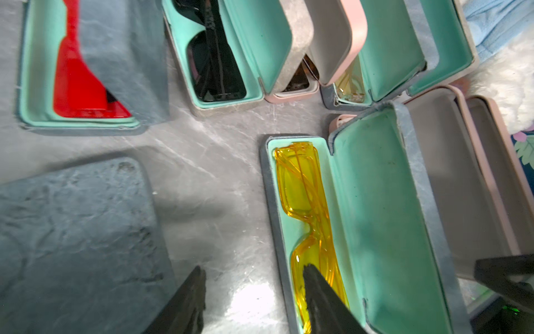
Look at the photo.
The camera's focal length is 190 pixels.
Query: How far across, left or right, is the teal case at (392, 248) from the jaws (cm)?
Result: From here, 10.1 cm to the right.
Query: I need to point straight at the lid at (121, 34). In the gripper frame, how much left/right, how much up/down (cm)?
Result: It's 5.5 cm to the left and 9.9 cm up.
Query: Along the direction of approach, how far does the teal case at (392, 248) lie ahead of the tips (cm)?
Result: Still 3.9 cm.
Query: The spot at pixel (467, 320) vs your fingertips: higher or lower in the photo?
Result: In the photo, the spot at pixel (467, 320) appears lower than the fingertips.
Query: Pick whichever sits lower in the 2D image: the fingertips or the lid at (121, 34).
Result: In the 2D image, the fingertips appear lower than the lid at (121, 34).
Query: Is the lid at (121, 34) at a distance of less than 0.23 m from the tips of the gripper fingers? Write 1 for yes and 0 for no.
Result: 1
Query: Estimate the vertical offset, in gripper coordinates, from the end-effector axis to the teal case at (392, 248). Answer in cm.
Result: It's 2.9 cm down.
